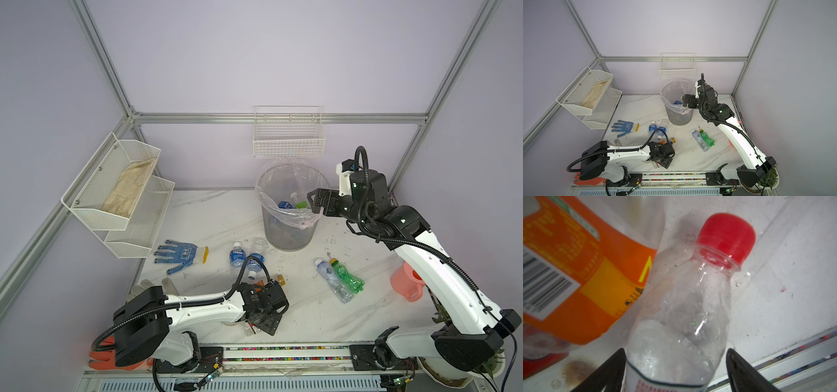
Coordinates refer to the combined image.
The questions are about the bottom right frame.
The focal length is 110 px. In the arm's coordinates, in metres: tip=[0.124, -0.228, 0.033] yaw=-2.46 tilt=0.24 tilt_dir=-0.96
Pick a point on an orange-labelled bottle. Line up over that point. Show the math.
Orange-labelled bottle: at (573, 272)
Going straight down, the gripper lands at: (675, 341)
Offset right in the image ≈ -0.061 m
Offset up in the image ≈ 0.068 m
Image right, in the arm's axes = (cos(yaw), sin(yaw)) = (cos(-2.46), sin(-2.46)) = (-0.777, -0.630)
Image up, in the arm's axes = (-sin(yaw), cos(yaw)) = (0.630, -0.777)
Move = offset right · image right + offset up · image up = -0.061 · (-0.777, -0.630) + 0.068 · (0.630, -0.777) = (0.090, -0.014) m
Target = tip + move = (0.124, -0.228) + (0.090, -0.014) = (0.214, -0.242) m
Distance to move = √(0.090² + (-0.014)²) = 0.091 m
Lined up before moving (within 0.02 m)? 0.091 ≥ 0.02, so no
